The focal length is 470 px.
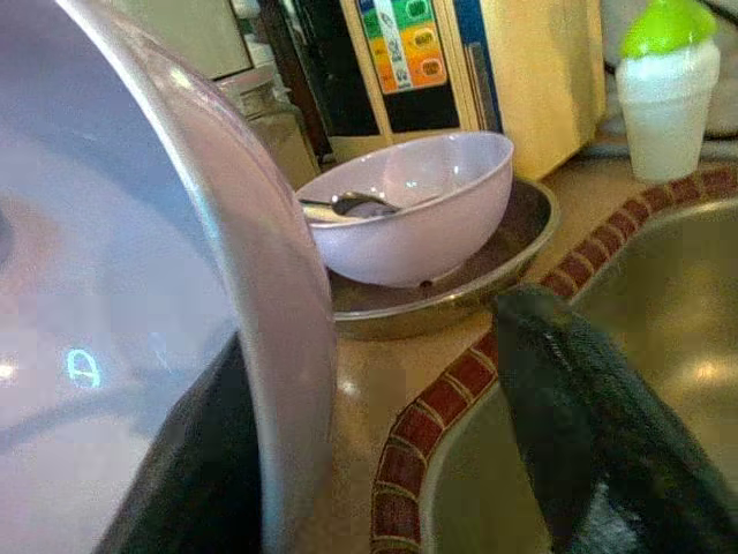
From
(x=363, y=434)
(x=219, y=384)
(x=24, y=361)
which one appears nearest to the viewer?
(x=219, y=384)

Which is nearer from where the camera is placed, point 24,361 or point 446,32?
point 24,361

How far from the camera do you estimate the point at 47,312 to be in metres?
0.135

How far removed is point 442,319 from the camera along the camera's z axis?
0.754 ft

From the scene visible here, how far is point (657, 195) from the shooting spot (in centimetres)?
29.7

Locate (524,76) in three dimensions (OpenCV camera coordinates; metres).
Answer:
(0.098, -0.121, 0.289)

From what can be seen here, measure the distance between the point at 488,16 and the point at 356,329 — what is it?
0.198 metres

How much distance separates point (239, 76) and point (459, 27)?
17.3cm

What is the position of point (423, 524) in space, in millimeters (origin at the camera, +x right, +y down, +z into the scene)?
(20, 91, 164)

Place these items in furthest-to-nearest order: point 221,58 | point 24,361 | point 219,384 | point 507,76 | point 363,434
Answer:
point 221,58 → point 507,76 → point 363,434 → point 24,361 → point 219,384

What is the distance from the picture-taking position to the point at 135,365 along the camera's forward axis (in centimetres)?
13.5

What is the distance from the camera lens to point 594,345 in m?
0.070

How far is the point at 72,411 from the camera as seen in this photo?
13.4 cm

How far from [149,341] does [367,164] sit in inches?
9.23

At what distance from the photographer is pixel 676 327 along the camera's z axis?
30.8 cm

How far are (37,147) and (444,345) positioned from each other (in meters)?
0.181

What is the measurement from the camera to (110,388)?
5.34 inches

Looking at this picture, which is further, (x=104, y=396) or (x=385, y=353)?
(x=385, y=353)

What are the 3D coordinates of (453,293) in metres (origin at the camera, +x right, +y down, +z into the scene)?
(0.040, 0.011, 0.213)

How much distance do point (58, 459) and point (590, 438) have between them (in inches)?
5.54

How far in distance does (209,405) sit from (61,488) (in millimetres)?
101

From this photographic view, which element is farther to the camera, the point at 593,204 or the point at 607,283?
the point at 593,204

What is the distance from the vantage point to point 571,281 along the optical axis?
25.4 centimetres
